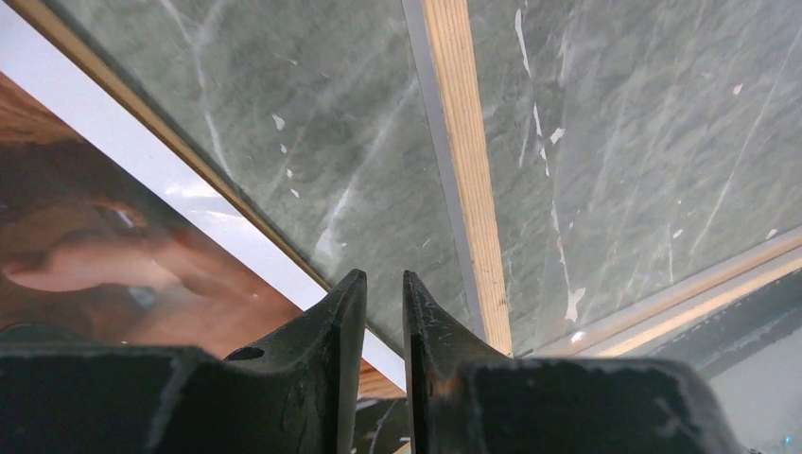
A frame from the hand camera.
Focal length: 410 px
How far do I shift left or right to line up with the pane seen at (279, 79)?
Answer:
Left 3.7 cm
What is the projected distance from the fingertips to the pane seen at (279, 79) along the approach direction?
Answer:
5.0 cm
